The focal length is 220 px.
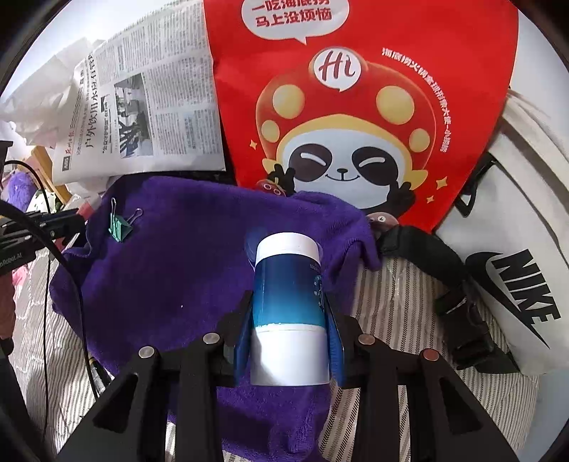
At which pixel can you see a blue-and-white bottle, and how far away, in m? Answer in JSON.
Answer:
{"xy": [288, 295], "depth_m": 0.090}

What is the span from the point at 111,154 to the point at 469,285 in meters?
0.42

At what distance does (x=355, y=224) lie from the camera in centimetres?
17.4

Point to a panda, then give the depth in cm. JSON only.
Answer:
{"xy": [356, 117], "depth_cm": 13.4}

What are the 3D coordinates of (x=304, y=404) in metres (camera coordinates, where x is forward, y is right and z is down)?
(0.112, 0.010, 0.104)

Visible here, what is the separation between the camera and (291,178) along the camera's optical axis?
196mm

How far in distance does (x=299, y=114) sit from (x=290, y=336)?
0.494ft

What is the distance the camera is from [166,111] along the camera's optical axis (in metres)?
0.17

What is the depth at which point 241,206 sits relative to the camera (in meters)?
0.21

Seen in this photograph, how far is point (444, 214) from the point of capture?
176 mm

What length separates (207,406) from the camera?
4.4 cm

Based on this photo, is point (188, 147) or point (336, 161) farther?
point (188, 147)

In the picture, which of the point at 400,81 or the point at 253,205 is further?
the point at 253,205

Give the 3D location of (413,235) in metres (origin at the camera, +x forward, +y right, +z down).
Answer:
(0.187, 0.119, -0.007)

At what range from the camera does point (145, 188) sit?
238 mm

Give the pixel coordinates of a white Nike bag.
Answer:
(516, 284)

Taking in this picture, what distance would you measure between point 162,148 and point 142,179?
66mm

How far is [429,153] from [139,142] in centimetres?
29.7

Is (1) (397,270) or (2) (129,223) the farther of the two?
(2) (129,223)

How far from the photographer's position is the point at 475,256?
15.2 centimetres
